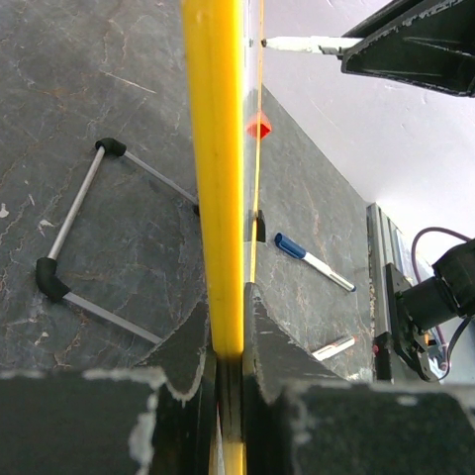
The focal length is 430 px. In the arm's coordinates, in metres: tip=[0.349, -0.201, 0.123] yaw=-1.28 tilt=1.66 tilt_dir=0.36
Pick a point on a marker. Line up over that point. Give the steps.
Marker: pixel (296, 251)
Spot straight below the gripper: (79, 407)
Offset right in the picture ≈ 0.193 m
Offset up in the picture ≈ 0.234 m
Picture right, in the arm's axes = (cos(yaw), sin(yaw)) = (cos(-1.28), sin(-1.28)) = (0.287, -0.958)
Picture up, in the arm's axes = (-sin(yaw), cos(yaw)) = (0.958, 0.287)
Move = offset right × picture right + offset up × picture up = 0.193 × (0.287, -0.958) + 0.234 × (0.958, 0.287) = (0.280, -0.118) m
Target = tip + move = (0.349, -0.201) + (0.280, -0.118) = (0.629, -0.319) m
Length of the move = √(0.280² + (-0.118)²) = 0.304 m
Already lined up (within 0.02 m)? 0.304 ≥ 0.02, so no
